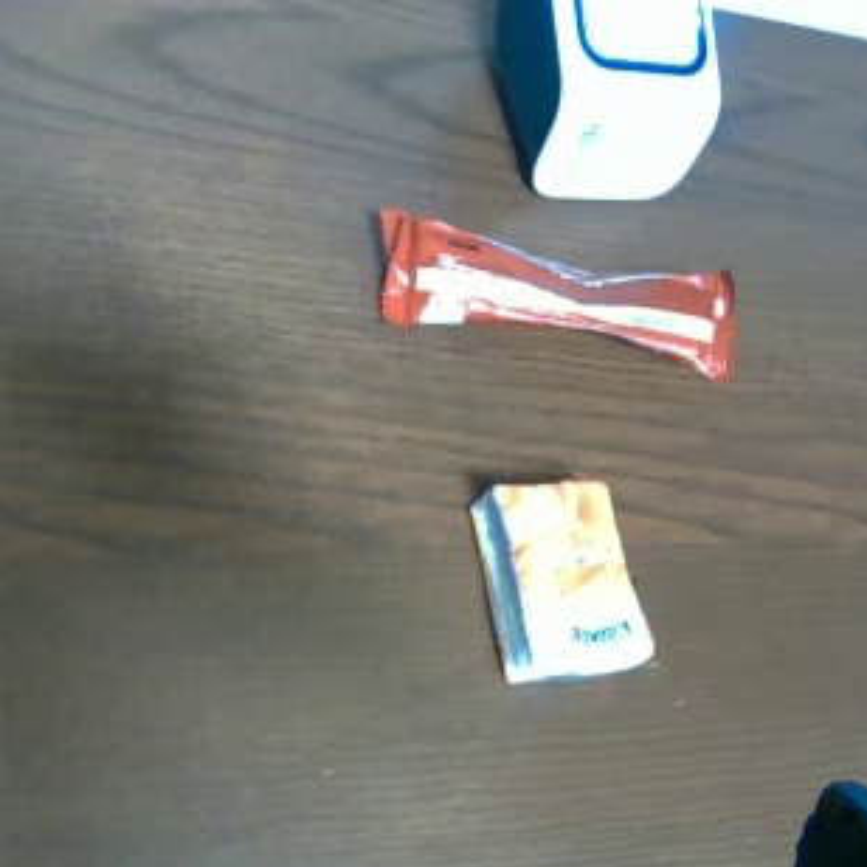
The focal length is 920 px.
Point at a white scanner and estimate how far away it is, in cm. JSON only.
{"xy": [603, 60], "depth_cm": 40.3}
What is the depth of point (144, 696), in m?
0.312
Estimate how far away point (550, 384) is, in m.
0.411
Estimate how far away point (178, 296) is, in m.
0.372
